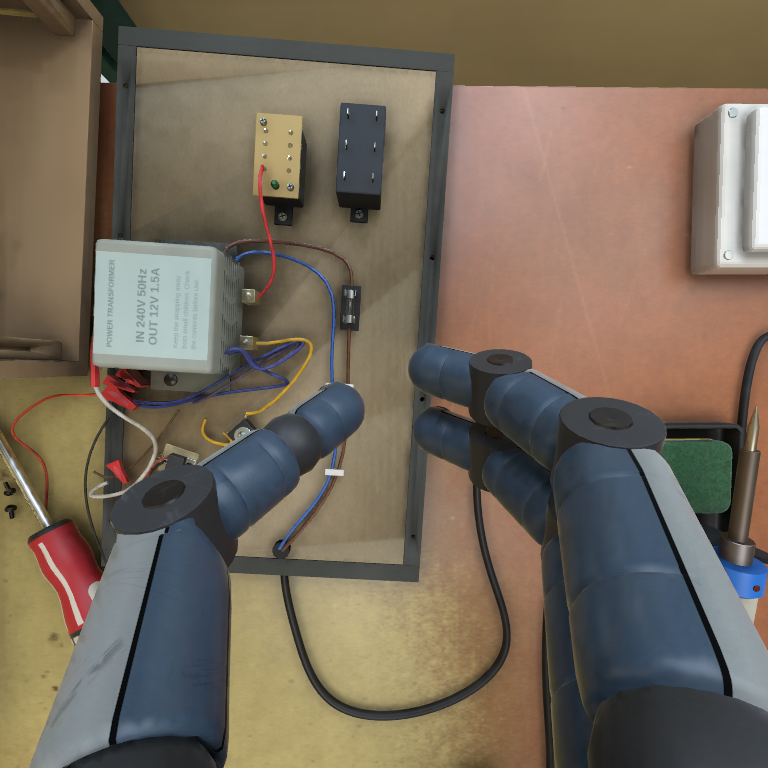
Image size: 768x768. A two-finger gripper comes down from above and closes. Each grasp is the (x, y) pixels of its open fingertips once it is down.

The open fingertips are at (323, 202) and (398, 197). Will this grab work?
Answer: Yes

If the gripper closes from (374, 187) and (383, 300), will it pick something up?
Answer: No

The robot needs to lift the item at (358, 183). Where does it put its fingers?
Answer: [[320, 168], [400, 171]]

